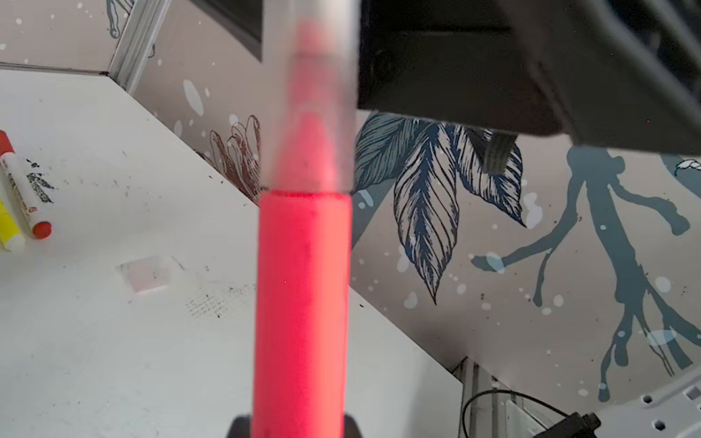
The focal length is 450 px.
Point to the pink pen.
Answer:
(300, 341)

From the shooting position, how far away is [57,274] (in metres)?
0.363

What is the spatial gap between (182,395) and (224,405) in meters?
0.037

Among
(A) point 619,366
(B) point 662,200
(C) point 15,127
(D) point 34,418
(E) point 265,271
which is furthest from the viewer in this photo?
(A) point 619,366

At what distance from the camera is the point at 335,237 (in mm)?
69

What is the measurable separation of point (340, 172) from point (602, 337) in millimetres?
679

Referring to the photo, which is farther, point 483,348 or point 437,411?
point 483,348

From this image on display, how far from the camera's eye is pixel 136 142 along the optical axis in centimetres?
60.2

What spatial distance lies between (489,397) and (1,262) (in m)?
0.585

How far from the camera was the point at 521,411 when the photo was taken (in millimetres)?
672

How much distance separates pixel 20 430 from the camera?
26.6 centimetres

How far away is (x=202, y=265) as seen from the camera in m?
0.493

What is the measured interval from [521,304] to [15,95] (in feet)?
2.335

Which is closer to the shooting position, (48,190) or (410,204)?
(48,190)

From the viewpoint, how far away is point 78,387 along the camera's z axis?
1.010ft

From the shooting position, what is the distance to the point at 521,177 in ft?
2.054

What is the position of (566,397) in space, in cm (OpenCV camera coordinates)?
(28.4, 22.0, 68.5)

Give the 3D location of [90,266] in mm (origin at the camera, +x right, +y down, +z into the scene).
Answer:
(-238, 40, 392)
